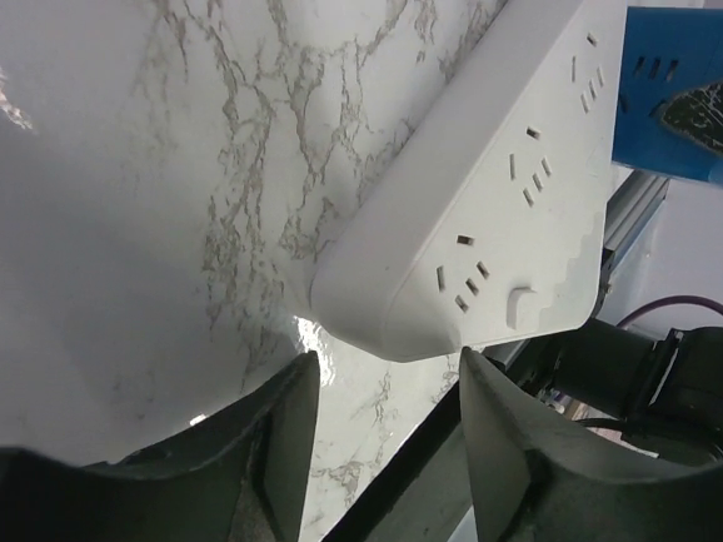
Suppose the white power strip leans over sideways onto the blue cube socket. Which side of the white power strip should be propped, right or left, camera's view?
Right

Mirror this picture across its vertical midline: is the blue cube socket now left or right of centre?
Left

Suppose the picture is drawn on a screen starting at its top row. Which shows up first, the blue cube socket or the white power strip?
The blue cube socket

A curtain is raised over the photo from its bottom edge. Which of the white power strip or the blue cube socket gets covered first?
The white power strip

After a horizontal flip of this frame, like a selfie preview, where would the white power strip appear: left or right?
Left

